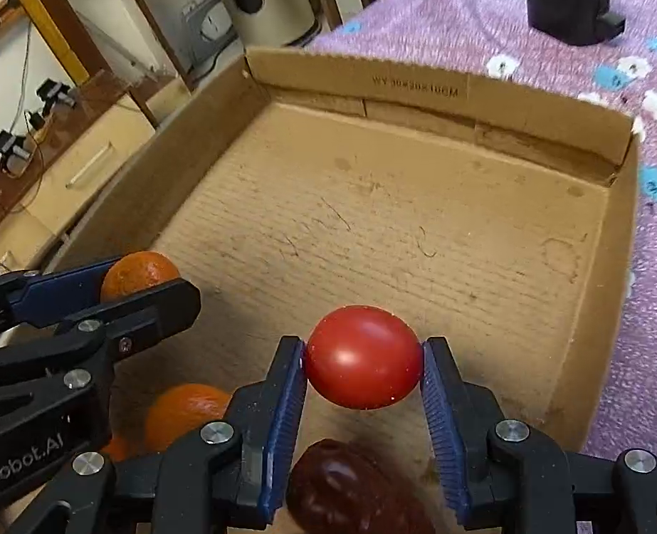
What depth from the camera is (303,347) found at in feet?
0.383

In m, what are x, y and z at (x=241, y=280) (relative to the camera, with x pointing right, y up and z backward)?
(-0.037, -0.006, -0.185)

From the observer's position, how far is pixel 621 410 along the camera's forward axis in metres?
0.119

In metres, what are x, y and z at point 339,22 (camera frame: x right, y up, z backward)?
(0.027, 0.875, -1.403)

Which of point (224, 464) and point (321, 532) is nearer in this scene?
point (224, 464)

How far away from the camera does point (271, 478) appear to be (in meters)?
0.073

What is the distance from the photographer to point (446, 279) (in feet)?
0.527

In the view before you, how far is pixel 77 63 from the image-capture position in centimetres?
148.3

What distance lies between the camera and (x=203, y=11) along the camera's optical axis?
69.33 inches

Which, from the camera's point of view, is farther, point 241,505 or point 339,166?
point 339,166

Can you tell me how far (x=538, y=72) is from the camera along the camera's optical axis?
0.203m

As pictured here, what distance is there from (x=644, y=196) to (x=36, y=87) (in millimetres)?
2052

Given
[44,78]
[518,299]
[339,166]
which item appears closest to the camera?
[518,299]

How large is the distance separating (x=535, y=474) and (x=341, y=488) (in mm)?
60

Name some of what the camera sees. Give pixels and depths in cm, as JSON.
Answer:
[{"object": "tray", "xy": [627, 202], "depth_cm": 12.7}, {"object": "red tomato", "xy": [364, 357], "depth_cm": 10.7}, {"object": "dark red date", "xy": [360, 505], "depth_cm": 10.6}]

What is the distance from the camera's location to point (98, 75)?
1.579 m

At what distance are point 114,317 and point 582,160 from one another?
186 mm

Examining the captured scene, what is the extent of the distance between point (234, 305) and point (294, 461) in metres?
0.069
